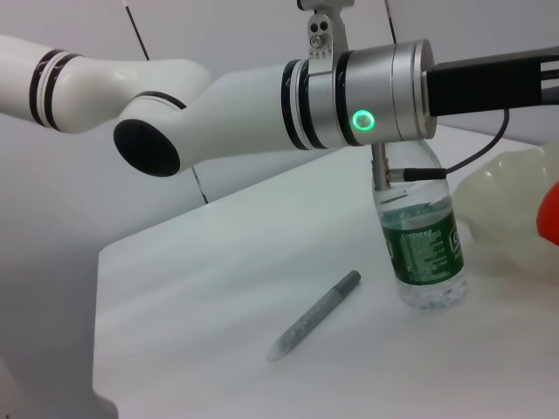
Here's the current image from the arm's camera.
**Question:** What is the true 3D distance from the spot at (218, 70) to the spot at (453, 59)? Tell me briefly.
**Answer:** Just about 36.4 cm.

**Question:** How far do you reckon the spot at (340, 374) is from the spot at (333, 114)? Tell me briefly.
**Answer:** 20.4 cm

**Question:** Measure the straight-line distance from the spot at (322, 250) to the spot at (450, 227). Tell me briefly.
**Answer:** That's roughly 20.9 cm.

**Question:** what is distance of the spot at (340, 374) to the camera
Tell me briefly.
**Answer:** About 41.6 cm.

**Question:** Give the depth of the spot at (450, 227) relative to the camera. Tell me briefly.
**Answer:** 42.7 cm from the camera.

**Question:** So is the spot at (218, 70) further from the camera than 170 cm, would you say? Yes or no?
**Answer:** no

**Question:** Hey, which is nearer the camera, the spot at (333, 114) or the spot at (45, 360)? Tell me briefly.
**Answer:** Going with the spot at (333, 114).

